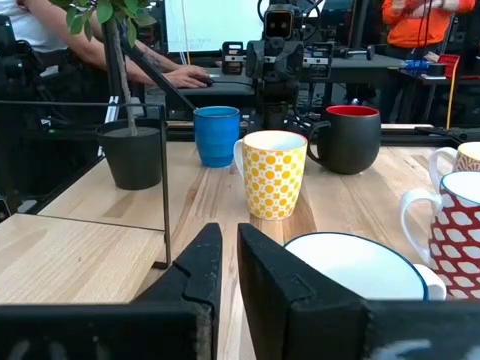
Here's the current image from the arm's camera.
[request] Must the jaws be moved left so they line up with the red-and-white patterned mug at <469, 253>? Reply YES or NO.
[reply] NO
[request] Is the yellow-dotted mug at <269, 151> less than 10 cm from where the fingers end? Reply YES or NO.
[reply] NO
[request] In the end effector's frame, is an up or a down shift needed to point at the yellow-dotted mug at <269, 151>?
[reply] down
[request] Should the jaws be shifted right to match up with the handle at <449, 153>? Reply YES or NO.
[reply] YES
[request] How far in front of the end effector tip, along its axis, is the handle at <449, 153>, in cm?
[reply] around 29.3 cm
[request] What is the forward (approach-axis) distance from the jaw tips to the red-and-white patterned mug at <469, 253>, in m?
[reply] around 0.147 m
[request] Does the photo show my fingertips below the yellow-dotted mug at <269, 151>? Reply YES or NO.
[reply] YES
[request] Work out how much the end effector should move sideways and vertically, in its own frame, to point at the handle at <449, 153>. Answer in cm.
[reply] right: 29.7 cm / down: 5.4 cm
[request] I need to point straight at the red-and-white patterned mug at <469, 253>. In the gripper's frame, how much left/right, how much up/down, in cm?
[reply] right: 22.4 cm / down: 10.4 cm
